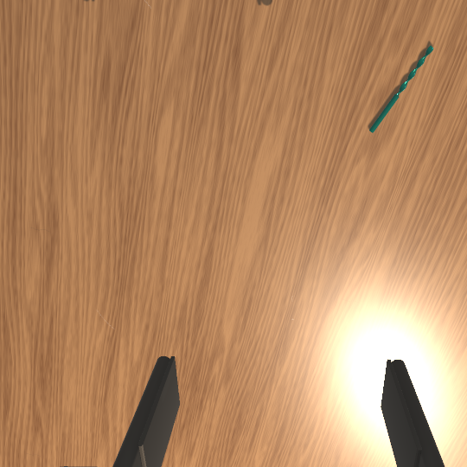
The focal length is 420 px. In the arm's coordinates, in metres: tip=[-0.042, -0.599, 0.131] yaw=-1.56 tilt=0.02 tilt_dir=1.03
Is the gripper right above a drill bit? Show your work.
Drill bit: at (400, 90)
Spot straight below the gripper: (284, 238)
Offset right in the image ≈ 0.066 m
Offset up in the image ≈ 0.095 m
Image right, in the arm's axes = (cos(yaw), sin(yaw)) = (cos(-1.56), sin(-1.56)) = (0.011, -1.000)
Image up, in the arm's axes = (-sin(yaw), cos(yaw)) = (1.000, 0.011)
Move = offset right * image right + offset up * image up = 0.066 * (0.011, -1.000) + 0.095 * (1.000, 0.011) = (0.096, -0.065) m
Target = tip + move = (-0.042, -0.599) + (0.096, -0.065) = (0.054, -0.664) m
Distance to move = sqrt(0.096^2 + (-0.065)^2) = 0.116 m
Lined up (within 0.02 m)? 0.116 >= 0.02, so no
